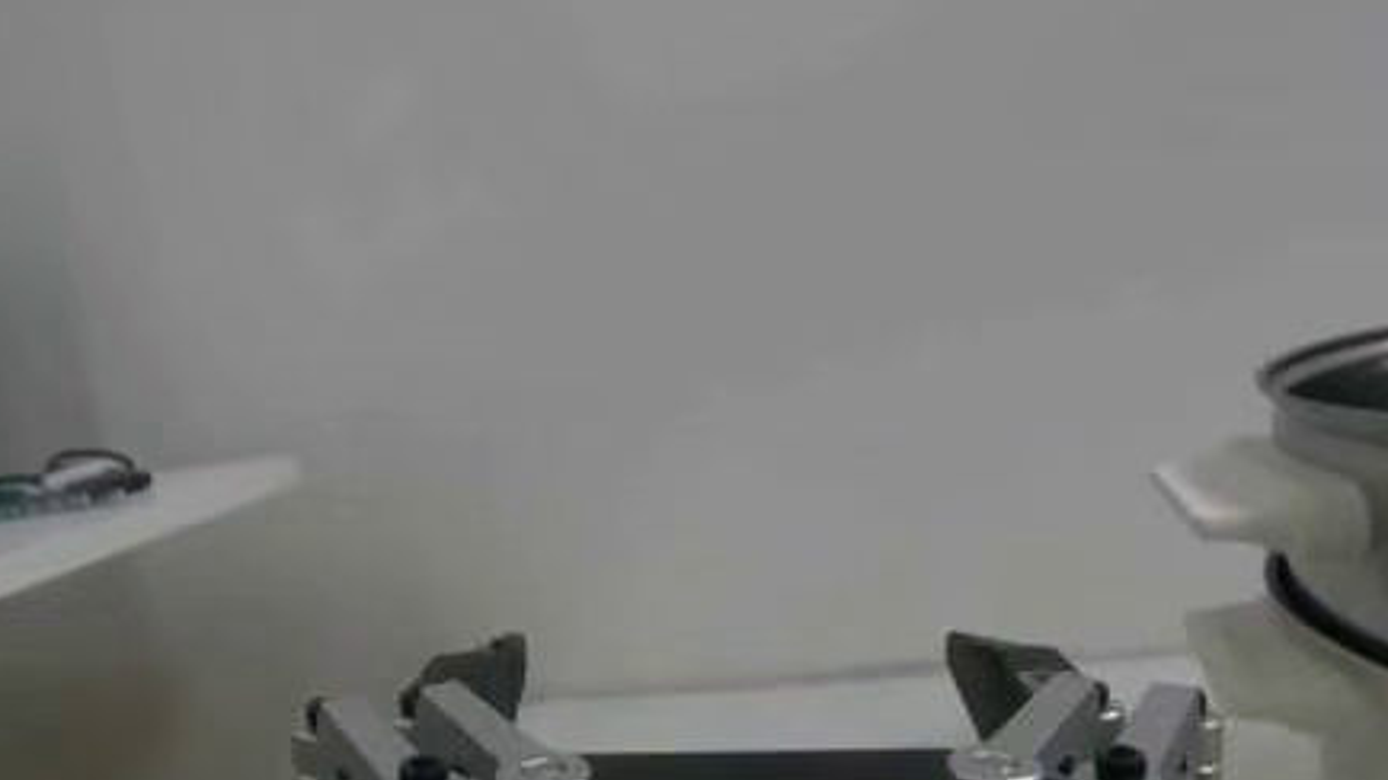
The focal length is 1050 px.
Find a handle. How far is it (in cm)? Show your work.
Position in the image: (1245, 493)
Edges: (1152, 474), (1367, 511)
Span in pixels = sqrt((1367 - 1152)^2 + (511 - 474)^2) = 218 px
Actual span: about 7.0 cm
Distance from the camera = focal length * actual span / span in pixels = 1050 * 7.0 / 218 = 33.7 cm
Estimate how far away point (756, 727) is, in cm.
65.6
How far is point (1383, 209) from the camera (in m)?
0.614
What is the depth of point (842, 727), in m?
0.639
